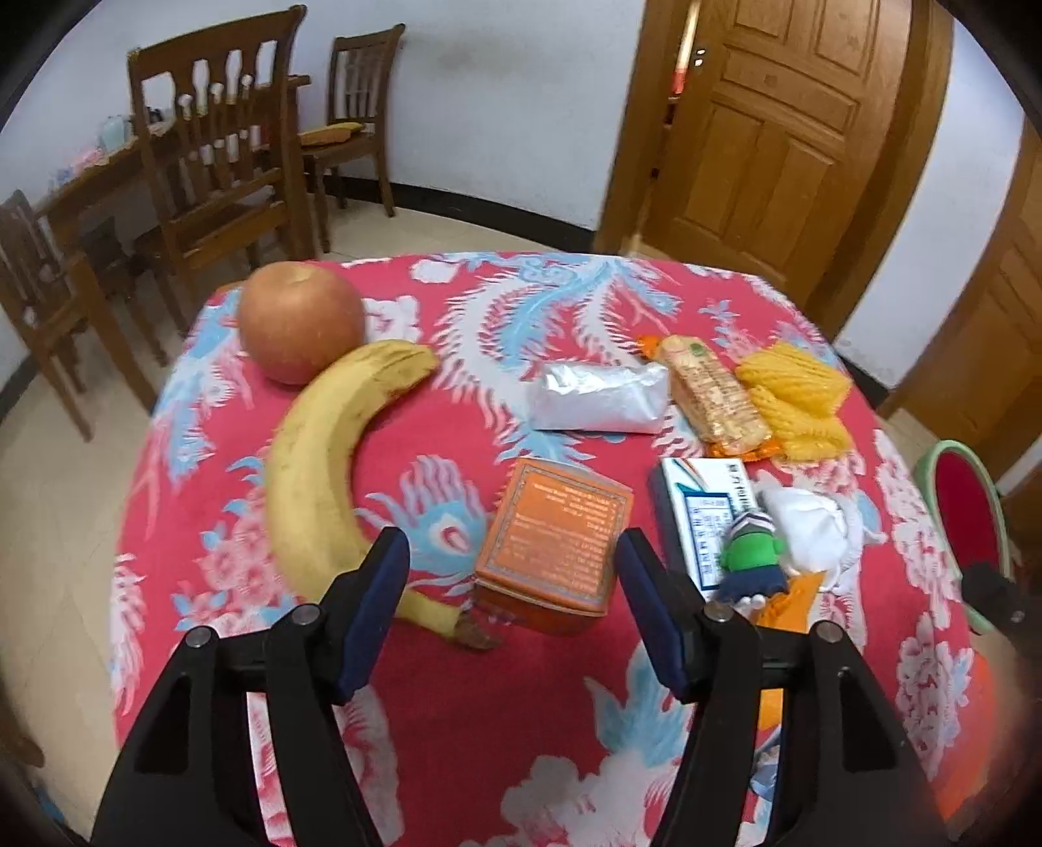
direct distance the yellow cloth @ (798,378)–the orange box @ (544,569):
22 centimeters
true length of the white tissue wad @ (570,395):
7 centimeters
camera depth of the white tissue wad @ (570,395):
19 centimeters
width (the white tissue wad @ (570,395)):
3 centimeters
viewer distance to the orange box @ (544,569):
12 centimeters
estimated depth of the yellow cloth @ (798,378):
22 centimeters
